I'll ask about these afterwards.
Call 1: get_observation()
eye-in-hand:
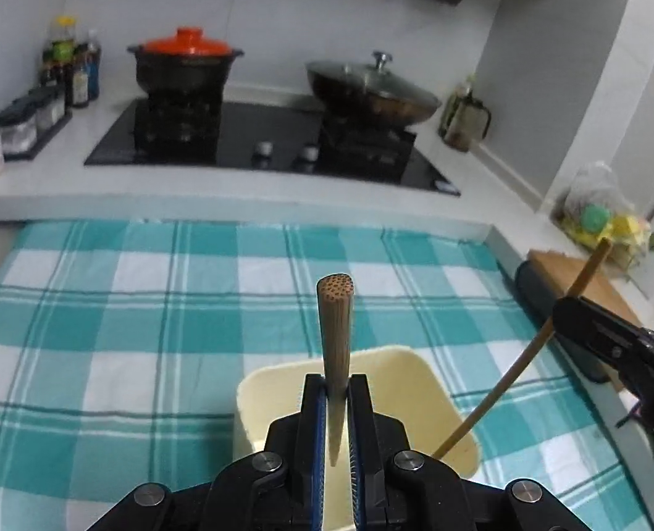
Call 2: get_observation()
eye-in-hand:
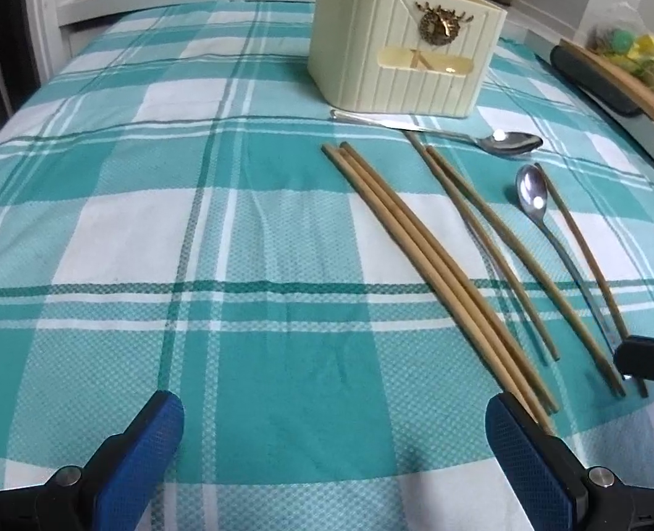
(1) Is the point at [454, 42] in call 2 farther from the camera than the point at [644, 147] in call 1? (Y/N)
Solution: N.
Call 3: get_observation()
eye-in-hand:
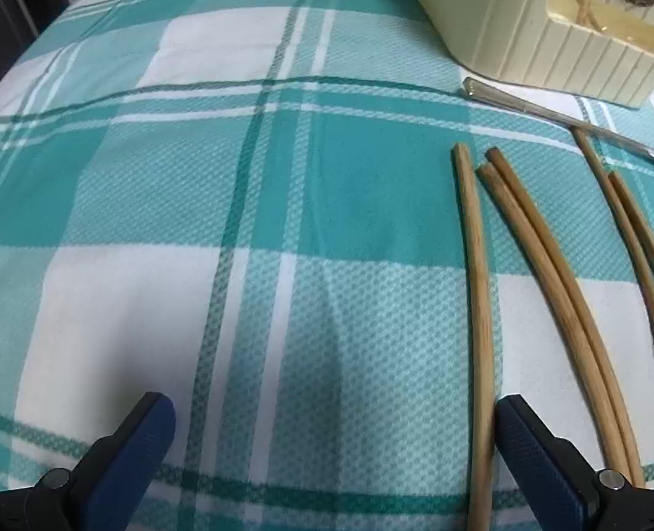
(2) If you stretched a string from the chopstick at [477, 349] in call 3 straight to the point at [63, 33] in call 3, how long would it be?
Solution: About 37 centimeters.
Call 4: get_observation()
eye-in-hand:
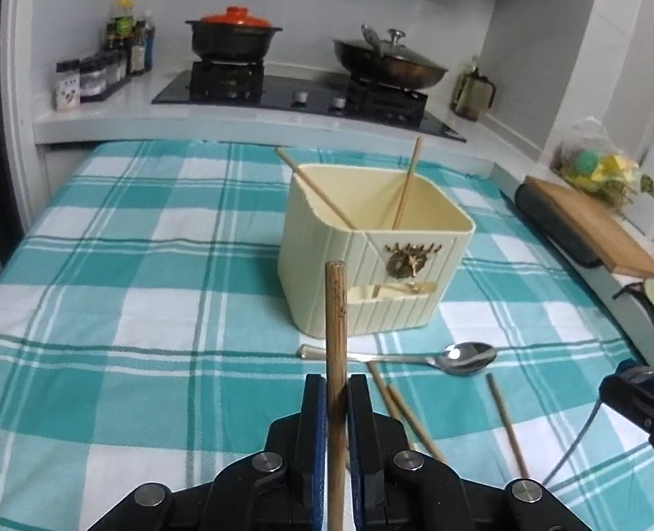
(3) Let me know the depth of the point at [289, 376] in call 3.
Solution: About 11 centimeters.
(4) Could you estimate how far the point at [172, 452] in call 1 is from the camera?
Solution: About 30 centimeters.
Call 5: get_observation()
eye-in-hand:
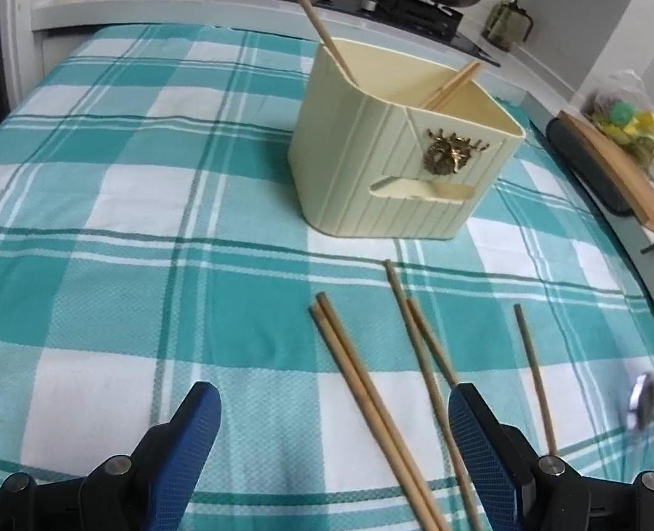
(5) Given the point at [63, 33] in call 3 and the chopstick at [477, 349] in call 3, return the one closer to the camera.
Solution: The chopstick at [477, 349] in call 3.
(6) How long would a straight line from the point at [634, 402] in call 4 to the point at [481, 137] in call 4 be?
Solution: About 99 centimeters.
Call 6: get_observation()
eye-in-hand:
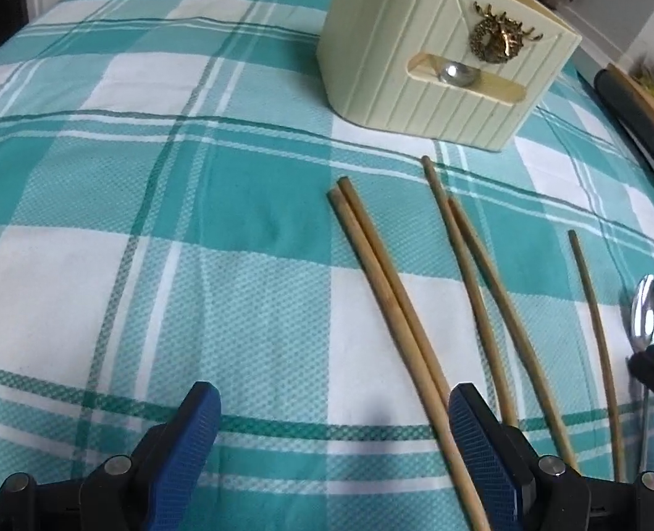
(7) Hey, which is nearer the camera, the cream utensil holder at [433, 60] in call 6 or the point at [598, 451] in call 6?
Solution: The point at [598, 451] in call 6.
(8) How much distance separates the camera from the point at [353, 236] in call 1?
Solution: About 64 centimeters.
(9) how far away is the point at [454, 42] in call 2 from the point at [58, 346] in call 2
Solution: About 36 centimeters.
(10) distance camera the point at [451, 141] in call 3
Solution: About 15 centimeters.
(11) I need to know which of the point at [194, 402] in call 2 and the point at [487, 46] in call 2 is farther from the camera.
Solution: The point at [487, 46] in call 2.
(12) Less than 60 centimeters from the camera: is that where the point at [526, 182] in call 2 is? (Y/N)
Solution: Y.
